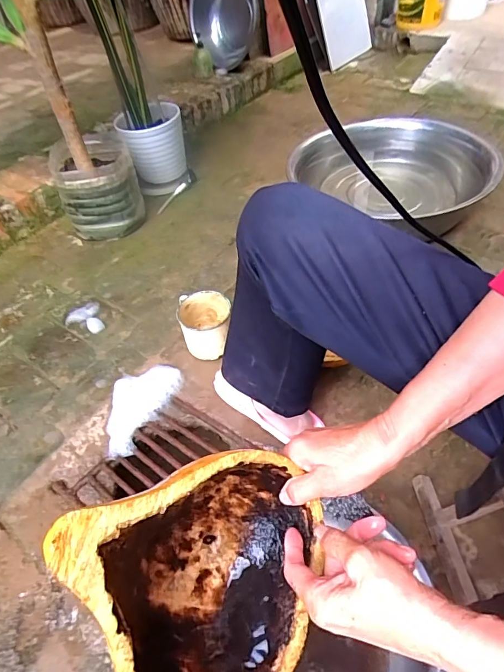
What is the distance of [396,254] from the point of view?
41.0cm

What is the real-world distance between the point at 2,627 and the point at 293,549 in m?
0.524

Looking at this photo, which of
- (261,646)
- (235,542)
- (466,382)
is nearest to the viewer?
(466,382)

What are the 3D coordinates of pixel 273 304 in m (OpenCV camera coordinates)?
(0.024, -0.035, 0.459)

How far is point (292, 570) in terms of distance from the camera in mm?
340

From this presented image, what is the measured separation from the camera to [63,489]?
0.719 m

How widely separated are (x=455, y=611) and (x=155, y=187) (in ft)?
4.396

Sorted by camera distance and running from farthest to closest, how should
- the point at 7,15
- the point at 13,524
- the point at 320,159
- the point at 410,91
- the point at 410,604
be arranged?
the point at 410,91 > the point at 320,159 > the point at 7,15 > the point at 13,524 > the point at 410,604

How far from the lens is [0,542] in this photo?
67.0cm

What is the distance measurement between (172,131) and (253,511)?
3.885ft

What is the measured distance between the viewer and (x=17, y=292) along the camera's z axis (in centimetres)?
107.5

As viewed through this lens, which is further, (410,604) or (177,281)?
(177,281)

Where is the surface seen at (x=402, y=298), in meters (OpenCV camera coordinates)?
(0.147, -0.037, 0.401)

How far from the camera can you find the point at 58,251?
1183 mm

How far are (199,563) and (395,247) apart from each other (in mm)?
367

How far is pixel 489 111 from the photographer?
1.515m

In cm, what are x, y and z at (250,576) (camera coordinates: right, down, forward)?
(-0.2, 23.4, 39.4)

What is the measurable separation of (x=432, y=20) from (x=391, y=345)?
217.4cm

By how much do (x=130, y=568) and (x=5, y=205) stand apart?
3.853 feet

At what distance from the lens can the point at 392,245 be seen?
41.2 centimetres

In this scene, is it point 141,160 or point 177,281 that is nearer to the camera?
point 177,281

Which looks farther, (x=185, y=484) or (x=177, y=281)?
(x=177, y=281)

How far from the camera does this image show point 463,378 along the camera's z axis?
322mm
